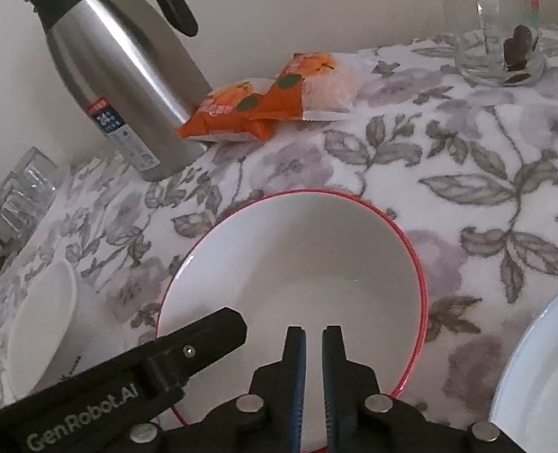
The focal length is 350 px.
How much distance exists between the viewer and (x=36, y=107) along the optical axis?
510mm

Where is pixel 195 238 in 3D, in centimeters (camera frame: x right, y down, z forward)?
(-6.7, 0.9, 27.1)

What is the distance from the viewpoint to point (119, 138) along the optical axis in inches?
12.66

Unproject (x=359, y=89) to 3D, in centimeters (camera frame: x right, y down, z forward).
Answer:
(7.0, -12.3, 28.5)

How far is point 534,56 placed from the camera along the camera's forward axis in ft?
0.669

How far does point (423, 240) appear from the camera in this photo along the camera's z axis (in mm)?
179

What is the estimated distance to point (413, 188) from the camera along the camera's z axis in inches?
8.03

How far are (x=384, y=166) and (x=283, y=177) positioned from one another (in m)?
0.079

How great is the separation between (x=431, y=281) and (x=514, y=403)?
8.8 centimetres

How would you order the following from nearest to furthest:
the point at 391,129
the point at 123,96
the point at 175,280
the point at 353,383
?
the point at 353,383
the point at 175,280
the point at 391,129
the point at 123,96

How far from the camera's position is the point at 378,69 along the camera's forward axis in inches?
12.17

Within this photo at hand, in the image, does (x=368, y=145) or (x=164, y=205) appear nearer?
(x=368, y=145)

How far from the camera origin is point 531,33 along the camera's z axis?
0.190 meters

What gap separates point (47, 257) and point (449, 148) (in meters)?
0.510

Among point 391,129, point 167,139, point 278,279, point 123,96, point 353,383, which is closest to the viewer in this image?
point 353,383

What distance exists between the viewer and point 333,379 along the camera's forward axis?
0.088m

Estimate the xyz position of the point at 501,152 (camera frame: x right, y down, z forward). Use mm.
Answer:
(144, -51, 188)

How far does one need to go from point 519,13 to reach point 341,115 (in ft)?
0.562

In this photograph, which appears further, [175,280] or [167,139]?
[167,139]

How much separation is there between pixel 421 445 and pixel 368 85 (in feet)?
0.986

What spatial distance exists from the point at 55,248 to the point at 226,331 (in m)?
0.418

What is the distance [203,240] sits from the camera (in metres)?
0.167
